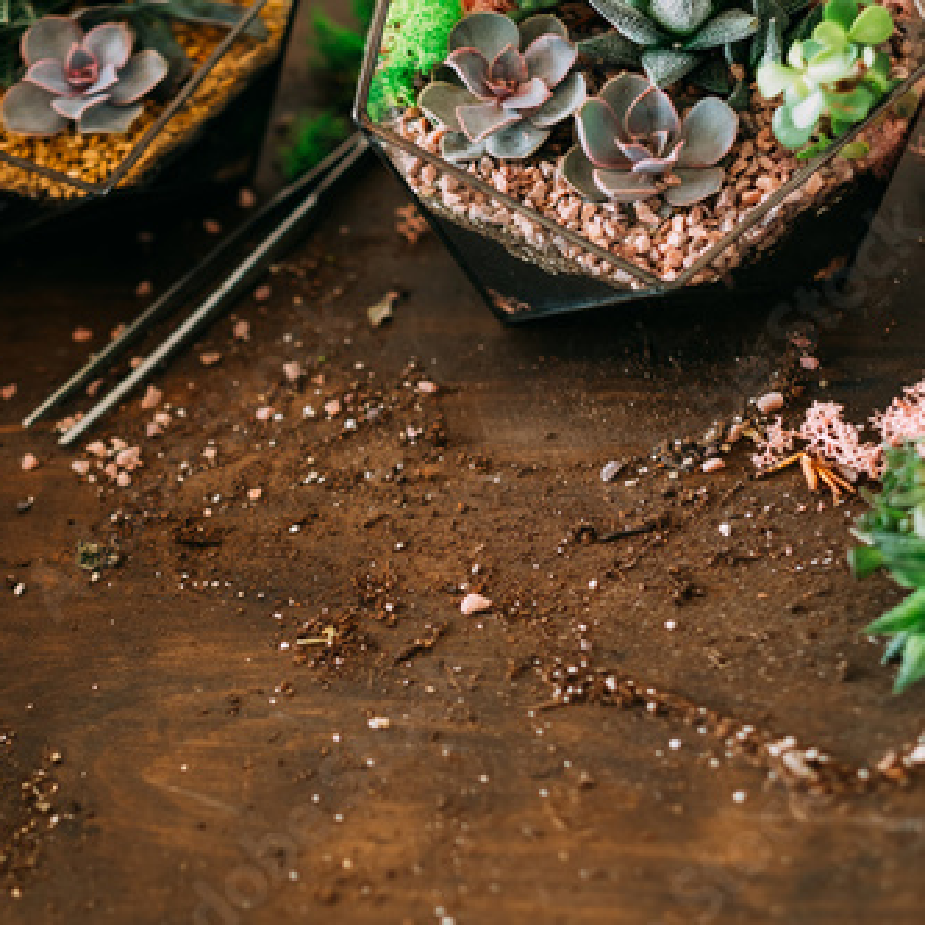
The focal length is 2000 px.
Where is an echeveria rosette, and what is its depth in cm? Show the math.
Pixel: (648, 145)
Opposite edges: (565, 156), (734, 140)
Apparent span = √((734 − 565)² + (156 − 140)²) = 170 px
True span ≈ 5.9 cm
Depth = focal length × true span ÷ apparent span = 2000 × 5.9 ÷ 170 = 69.4 cm
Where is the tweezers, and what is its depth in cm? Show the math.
Pixel: (206, 273)
Opposite edges: (26, 426), (365, 143)
Apparent span = √((365 − 26)² + (426 − 143)²) = 442 px
True span ≈ 18.4 cm
Depth = focal length × true span ÷ apparent span = 2000 × 18.4 ÷ 442 = 83.3 cm
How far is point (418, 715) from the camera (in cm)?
66.5
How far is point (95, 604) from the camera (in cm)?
71.4
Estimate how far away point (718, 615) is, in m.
0.672
